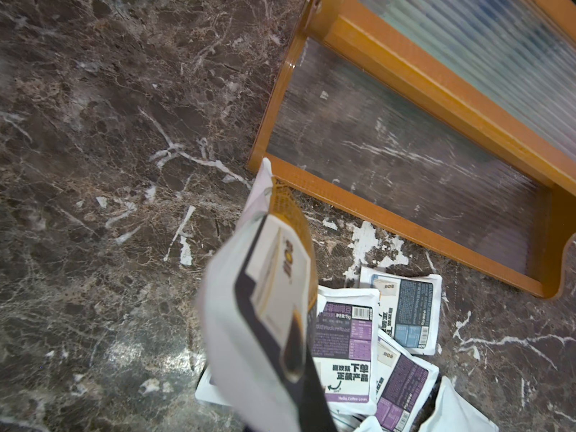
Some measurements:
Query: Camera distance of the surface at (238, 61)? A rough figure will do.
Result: 27cm
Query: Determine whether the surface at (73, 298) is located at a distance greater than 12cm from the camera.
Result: yes
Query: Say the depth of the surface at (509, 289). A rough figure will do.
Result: 38cm
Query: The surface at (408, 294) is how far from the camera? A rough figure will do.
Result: 30cm
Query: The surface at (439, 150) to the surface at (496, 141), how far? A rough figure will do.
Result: 21cm
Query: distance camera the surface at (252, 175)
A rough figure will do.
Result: 27cm
